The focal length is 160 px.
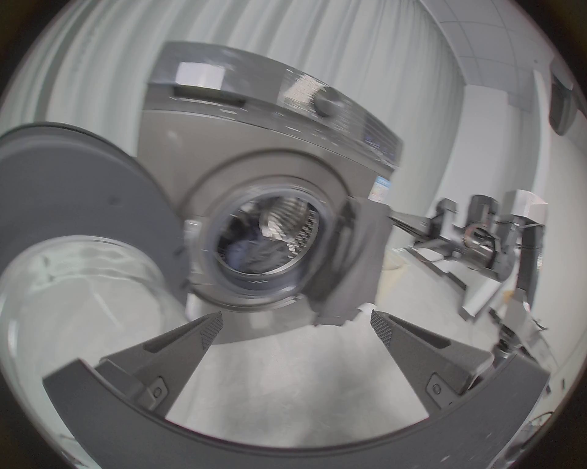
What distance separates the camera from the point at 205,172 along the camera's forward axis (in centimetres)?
23.1

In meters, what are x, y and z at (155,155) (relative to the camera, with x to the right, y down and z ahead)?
(-0.210, -0.121, 0.181)

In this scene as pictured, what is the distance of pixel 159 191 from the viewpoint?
0.501 ft

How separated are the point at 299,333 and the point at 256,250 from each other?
461 mm

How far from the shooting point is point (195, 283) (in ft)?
1.110

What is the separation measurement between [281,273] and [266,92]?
1.552 feet

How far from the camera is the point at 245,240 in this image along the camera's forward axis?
57.2 cm

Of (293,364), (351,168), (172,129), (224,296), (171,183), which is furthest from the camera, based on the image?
(293,364)

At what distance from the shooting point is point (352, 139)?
28.3cm

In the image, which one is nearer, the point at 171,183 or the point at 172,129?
the point at 172,129

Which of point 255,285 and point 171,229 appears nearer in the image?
point 171,229

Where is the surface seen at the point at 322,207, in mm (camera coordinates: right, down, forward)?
(71, -60, 363)

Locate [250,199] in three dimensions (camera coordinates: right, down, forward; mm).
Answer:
(-77, -62, 283)

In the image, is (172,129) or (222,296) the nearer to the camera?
(172,129)

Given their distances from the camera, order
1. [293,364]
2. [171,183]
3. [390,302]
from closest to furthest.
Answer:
[171,183] → [293,364] → [390,302]

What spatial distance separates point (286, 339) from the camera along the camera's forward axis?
620mm

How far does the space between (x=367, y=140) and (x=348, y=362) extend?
0.841 m

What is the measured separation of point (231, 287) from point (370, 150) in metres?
0.482

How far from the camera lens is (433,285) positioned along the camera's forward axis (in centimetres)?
140.0

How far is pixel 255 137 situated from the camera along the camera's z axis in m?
0.229

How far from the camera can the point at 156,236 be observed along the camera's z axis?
0.163 m

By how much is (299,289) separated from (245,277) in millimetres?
178

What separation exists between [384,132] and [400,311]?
1.175 meters
